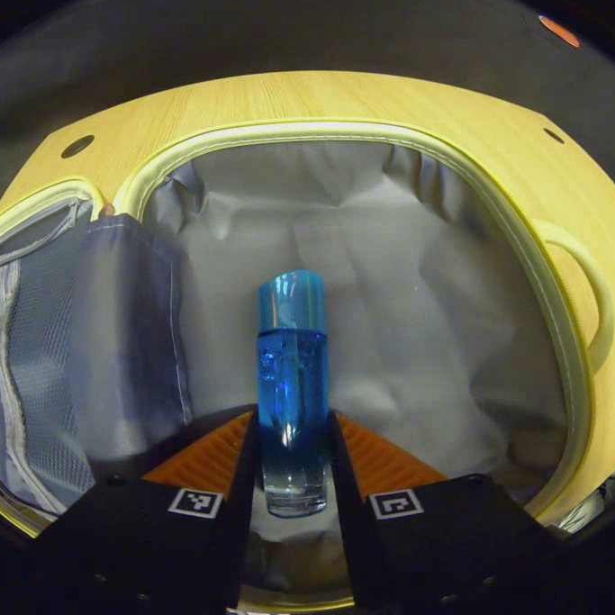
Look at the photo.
Does the blue cap fit in 0.068 m of space side to side?
Answer:
Yes
Of the blue cap and the light wooden table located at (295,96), which is a longer way from the camera?
Answer:
The farther one is the light wooden table.
If I drew a straight line from the blue cap located at (293,303) to the light wooden table, how long would it be? A rough figure will do.
Answer:
About 0.36 m, straight-line.
